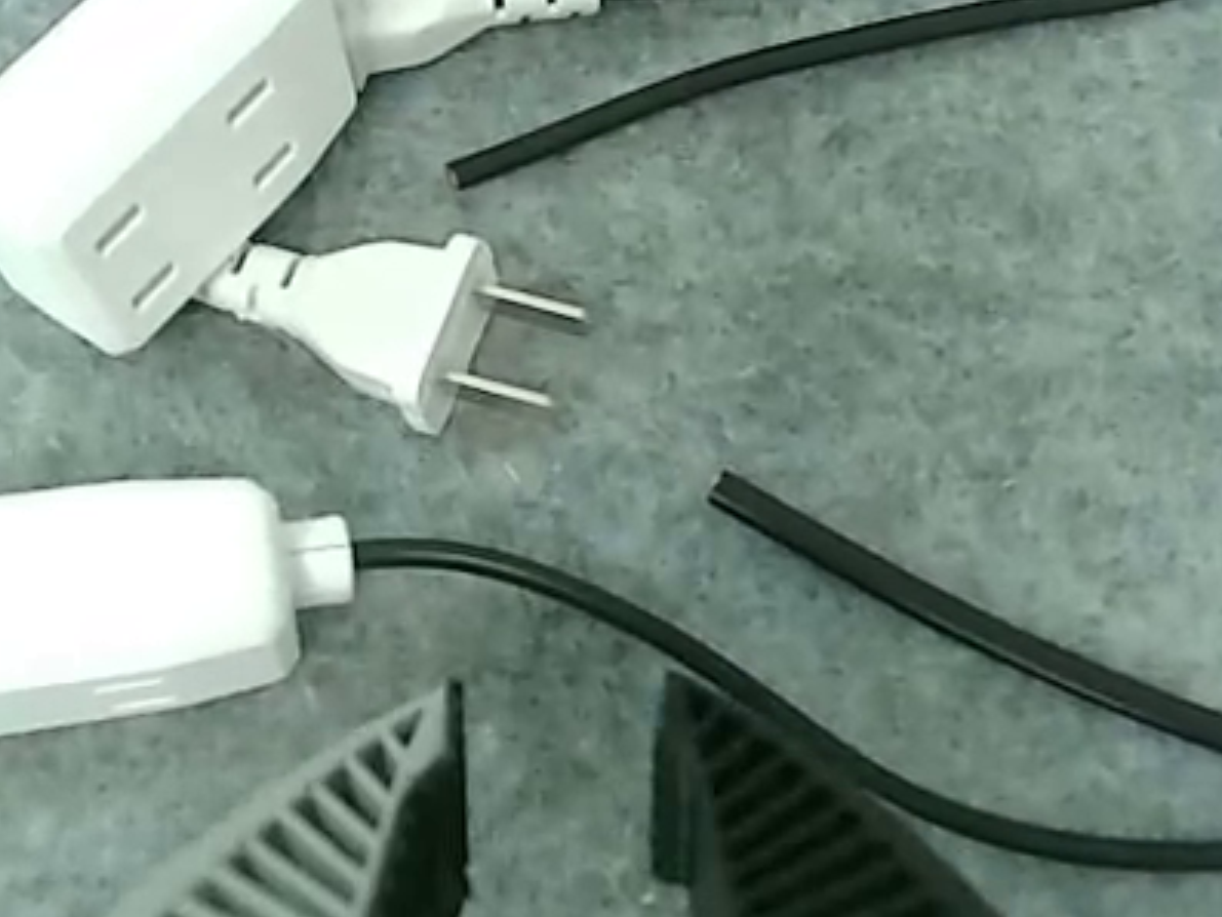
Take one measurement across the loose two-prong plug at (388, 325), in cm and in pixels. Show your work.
True span ≈ 2.1 cm
Edge pixels: (352, 386), (438, 244)
Span in pixels = √((438 − 352)² + (386 − 244)²) = 166 px
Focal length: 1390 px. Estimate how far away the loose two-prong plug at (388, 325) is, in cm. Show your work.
Depth = focal length × true span / span in pixels = 1390 × 2.1 / 166 = 17.6 cm
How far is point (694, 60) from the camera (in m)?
0.21
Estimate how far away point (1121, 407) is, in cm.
19.3
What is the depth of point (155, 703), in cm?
16.1
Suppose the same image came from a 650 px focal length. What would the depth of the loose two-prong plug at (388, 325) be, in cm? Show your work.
Depth = focal length × true span / span in pixels = 650 × 2.1 / 166 = 8.2 cm
